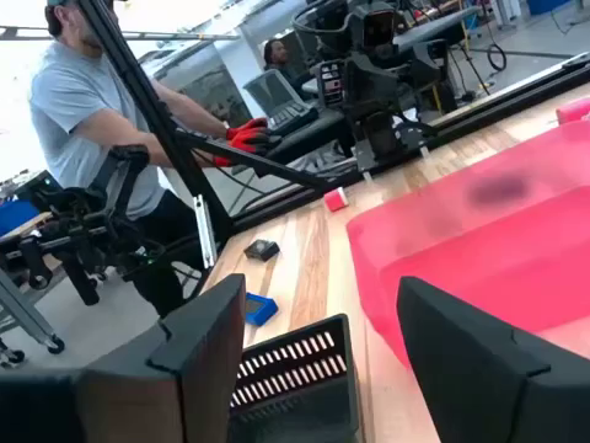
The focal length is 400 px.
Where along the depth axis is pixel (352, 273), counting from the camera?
490 mm
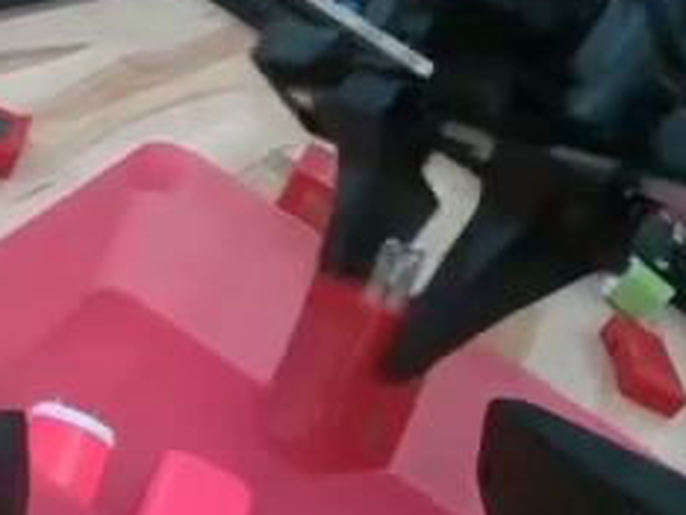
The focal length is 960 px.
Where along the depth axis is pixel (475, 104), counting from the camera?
303 mm
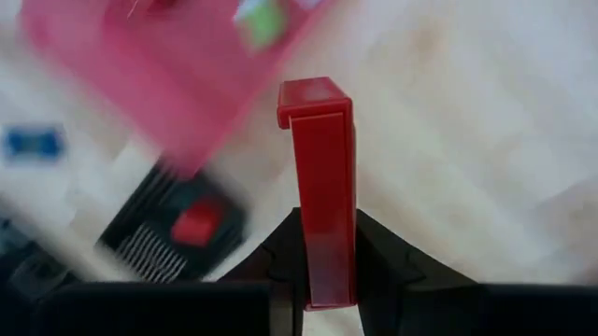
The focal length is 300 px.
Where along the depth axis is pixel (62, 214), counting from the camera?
401 mm
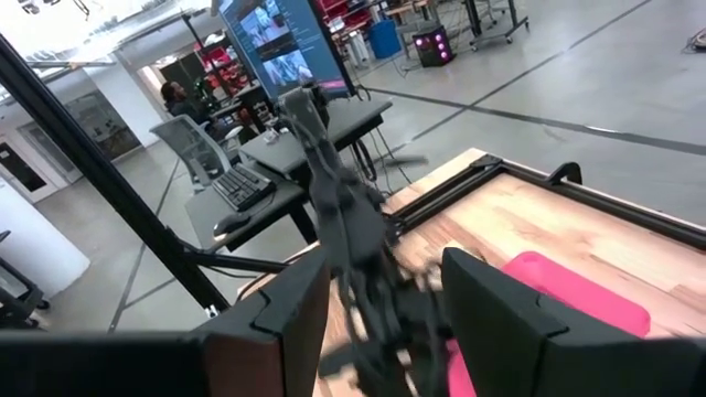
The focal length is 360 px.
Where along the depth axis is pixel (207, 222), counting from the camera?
1261 mm
